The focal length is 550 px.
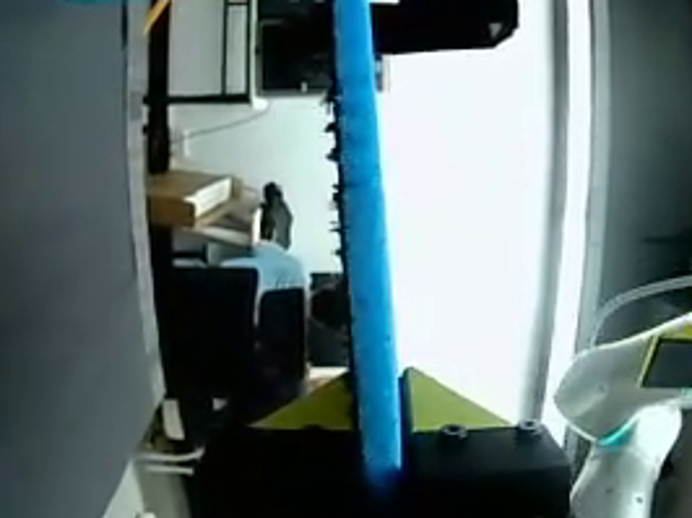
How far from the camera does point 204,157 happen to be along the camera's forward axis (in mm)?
3081

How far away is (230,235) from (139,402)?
66.81 inches

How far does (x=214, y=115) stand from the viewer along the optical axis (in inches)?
119.43

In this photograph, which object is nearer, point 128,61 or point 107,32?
point 107,32

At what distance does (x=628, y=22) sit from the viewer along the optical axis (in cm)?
265.8

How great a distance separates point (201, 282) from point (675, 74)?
9.245 feet

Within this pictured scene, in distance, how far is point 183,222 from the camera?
2485 millimetres

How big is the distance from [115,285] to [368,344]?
2.586 ft

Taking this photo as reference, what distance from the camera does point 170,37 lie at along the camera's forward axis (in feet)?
9.41

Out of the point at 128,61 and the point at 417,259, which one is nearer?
the point at 128,61

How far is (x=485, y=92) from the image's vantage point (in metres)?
3.06

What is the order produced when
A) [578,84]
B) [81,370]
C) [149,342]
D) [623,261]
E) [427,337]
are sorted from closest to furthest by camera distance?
[81,370]
[149,342]
[578,84]
[623,261]
[427,337]

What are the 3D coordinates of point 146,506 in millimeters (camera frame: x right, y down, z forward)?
(-1179, 1503, 2892)

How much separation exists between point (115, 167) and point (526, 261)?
2955 millimetres

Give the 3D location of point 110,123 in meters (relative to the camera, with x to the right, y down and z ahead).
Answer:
(-0.349, -0.186, 0.739)

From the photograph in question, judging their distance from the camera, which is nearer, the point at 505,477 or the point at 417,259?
the point at 505,477

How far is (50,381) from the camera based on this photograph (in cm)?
56.4

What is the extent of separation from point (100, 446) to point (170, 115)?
268.6cm

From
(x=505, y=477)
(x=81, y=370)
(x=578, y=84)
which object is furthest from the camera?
(x=578, y=84)

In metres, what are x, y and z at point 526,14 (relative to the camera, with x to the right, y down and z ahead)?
(1.099, -1.466, 2.971)

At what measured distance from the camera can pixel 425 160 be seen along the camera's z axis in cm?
313.4

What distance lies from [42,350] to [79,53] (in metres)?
0.37

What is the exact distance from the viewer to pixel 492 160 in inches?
124.49
